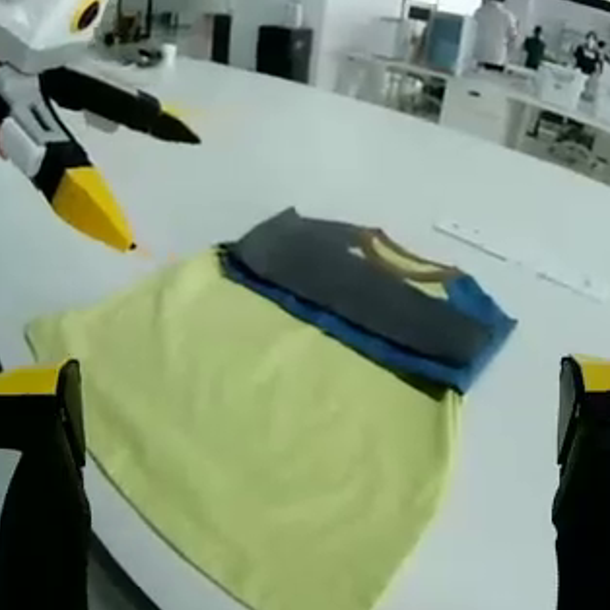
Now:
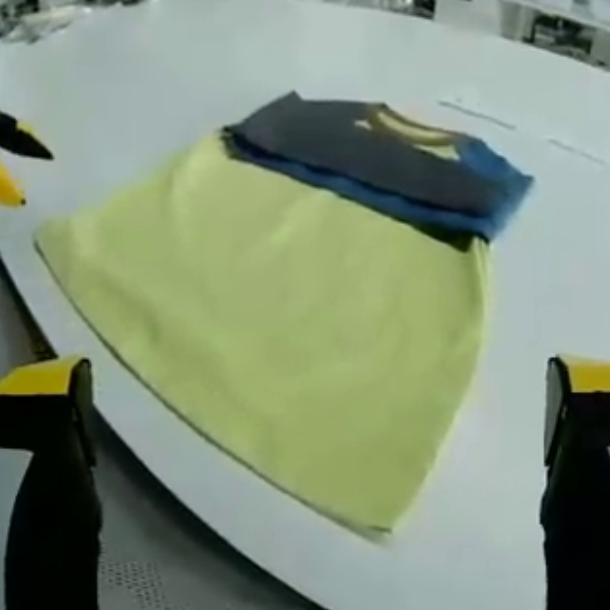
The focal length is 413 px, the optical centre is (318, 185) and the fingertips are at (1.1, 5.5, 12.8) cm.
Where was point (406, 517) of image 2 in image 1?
out of view
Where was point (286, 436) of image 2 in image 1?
[255, 561]
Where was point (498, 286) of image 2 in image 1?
[465, 438]
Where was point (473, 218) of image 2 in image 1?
[450, 368]
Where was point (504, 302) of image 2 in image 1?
[469, 452]
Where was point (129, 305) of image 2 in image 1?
[115, 420]
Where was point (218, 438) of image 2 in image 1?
[191, 555]
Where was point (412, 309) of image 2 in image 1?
[381, 458]
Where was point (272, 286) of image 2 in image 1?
[253, 422]
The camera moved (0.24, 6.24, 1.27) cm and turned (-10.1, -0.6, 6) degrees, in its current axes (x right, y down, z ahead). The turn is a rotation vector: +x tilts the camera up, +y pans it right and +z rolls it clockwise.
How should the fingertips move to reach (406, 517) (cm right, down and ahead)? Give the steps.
Same point in image 1: out of view, so can't triangulate
Estimated depth ≈ 15.7 cm
Right of the camera ≈ 4.5 cm
Down from the camera ≈ 17.1 cm
From the fingertips = (right, down, depth) − fingertips = (4.5, 17.1, 15.7) − (1.1, 5.5, 12.8) = (3.4, 11.6, 2.9) cm
Would closing now pinch that exact spot? no
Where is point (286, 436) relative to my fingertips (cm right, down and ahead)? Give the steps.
Same point in image 1: (255, 561)
Lens distortion: too large to triangulate
Estimated depth ≈ 19.9 cm
Right of the camera ≈ -1.8 cm
Down from the camera ≈ 14.0 cm
From the fingertips = (right, down, depth) − fingertips = (-1.8, 14.0, 19.9) − (1.1, 5.5, 12.8) = (-2.9, 8.5, 7.1) cm
Would closing now pinch that exact spot? no
